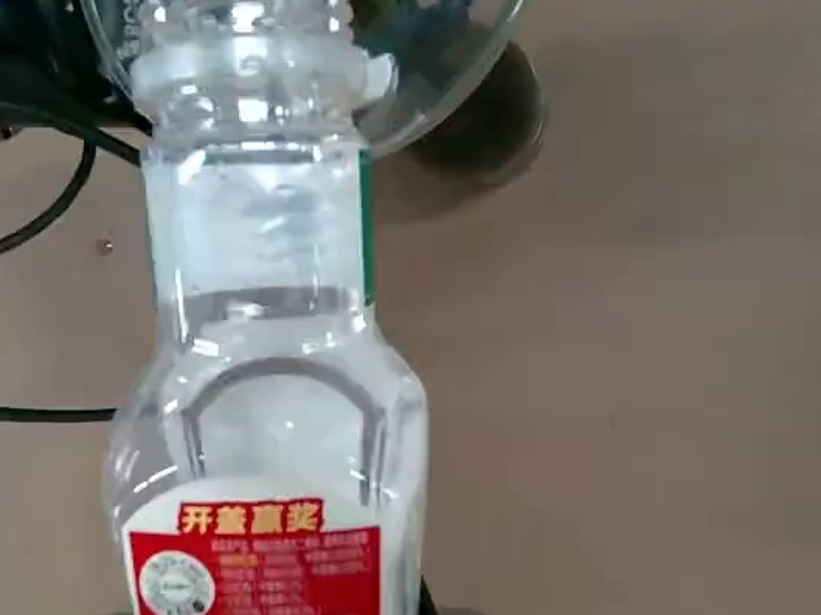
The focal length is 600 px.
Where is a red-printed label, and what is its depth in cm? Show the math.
Location: (255, 597)
Opposite edges: (138, 590), (379, 590)
Size in the image = 379 − 138 = 241 px
Physical size ≈ 3.9 cm
Distance = focal length × physical size ÷ size in the image = 600 × 3.9 ÷ 241 = 9.7 cm
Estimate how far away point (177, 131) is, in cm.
10.0
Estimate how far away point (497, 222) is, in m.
0.480
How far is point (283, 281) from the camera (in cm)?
10.3
